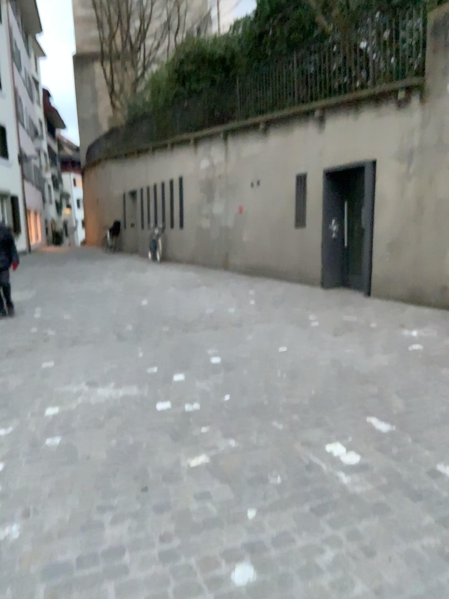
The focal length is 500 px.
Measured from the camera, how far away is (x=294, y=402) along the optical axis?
3457mm

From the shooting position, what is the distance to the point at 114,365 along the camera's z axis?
15.2ft

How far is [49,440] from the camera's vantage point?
3.13m

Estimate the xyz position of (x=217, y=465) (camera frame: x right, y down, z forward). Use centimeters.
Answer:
(-3, 91, 263)

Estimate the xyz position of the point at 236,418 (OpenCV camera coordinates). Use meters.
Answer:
(0.08, 0.82, 3.24)

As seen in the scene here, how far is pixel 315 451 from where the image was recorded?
2.70 metres

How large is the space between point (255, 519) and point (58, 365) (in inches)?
125

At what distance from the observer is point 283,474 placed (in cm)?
248

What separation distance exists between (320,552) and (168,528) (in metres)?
0.63

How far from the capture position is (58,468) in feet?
8.98

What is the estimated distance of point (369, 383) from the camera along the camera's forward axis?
146 inches

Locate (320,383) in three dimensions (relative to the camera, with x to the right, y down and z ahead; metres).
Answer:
(0.74, 0.69, 3.80)

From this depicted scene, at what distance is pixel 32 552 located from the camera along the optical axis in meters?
2.01

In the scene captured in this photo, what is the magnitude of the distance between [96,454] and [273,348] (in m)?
2.28

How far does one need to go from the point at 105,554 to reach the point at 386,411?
195 centimetres

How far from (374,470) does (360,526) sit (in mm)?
479

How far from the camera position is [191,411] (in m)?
3.42
